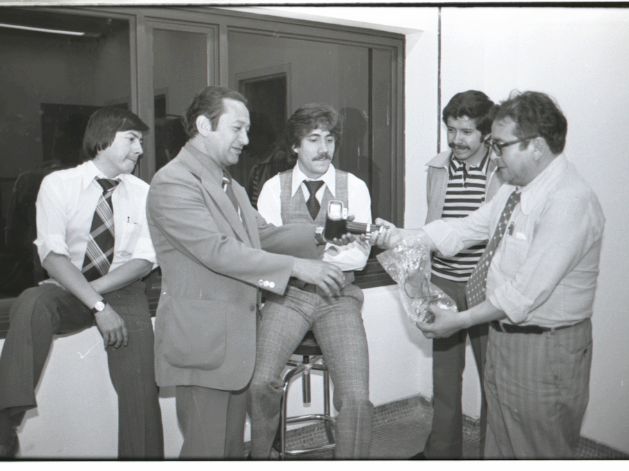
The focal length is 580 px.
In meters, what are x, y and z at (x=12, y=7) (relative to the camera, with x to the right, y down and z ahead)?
(-0.97, -0.74, 1.86)

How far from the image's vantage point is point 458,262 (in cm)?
227

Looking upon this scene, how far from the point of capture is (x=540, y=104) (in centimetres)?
194

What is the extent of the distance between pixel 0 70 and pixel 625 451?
250cm

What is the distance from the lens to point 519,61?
2.10 meters

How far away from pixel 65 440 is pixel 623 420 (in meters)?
1.97

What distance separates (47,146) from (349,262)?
1.14 m

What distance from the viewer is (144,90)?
1.98m

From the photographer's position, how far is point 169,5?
197 centimetres

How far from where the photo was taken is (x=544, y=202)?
1828mm

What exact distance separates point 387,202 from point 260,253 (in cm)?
65

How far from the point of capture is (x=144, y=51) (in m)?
1.96

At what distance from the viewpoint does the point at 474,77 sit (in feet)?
7.16

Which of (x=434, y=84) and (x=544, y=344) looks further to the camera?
(x=434, y=84)

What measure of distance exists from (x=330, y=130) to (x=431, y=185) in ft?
1.50

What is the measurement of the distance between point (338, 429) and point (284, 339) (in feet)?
1.18

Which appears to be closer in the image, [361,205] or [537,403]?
[537,403]

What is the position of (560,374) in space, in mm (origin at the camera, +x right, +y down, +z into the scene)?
(785, 445, 1861)

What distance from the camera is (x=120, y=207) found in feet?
6.64

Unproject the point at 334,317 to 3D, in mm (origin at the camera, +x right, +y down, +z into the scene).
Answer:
(72, 302, 2128)

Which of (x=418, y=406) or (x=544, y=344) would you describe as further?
(x=418, y=406)
